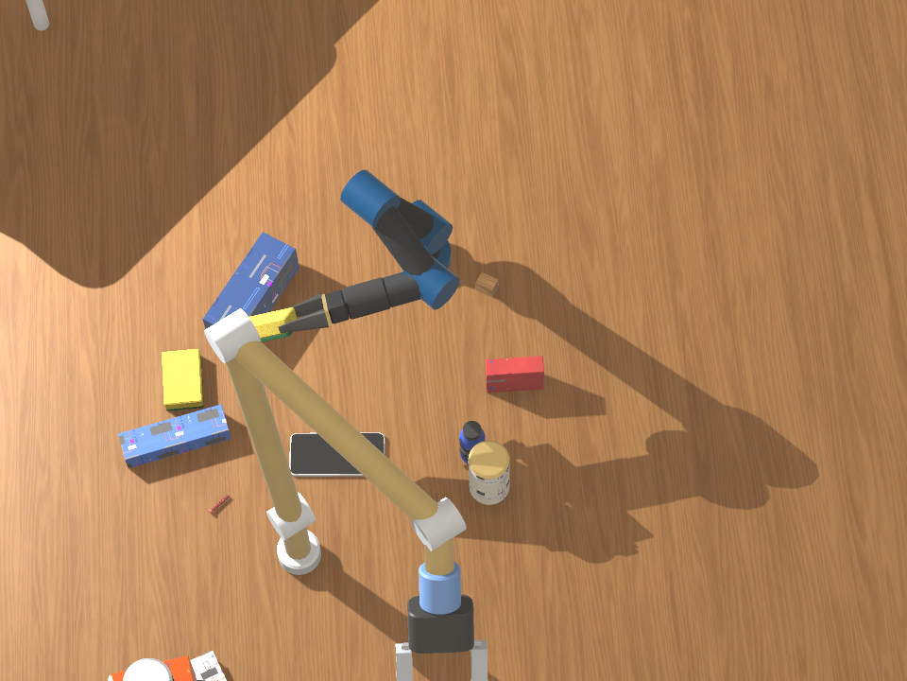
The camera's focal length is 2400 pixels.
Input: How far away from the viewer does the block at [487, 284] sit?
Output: I'd say 4.07 meters.
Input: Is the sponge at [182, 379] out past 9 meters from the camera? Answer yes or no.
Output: no
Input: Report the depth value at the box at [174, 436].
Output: 3.95 meters from the camera.
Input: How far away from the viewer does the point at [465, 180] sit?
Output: Roughly 4.18 meters.
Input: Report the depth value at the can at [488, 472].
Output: Depth: 3.82 meters.
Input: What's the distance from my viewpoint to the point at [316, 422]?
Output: About 3.28 meters from the camera.
